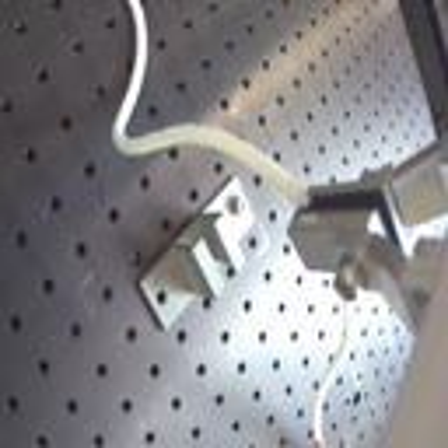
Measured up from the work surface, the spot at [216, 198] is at 0 mm.
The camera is 203 mm above the work surface.
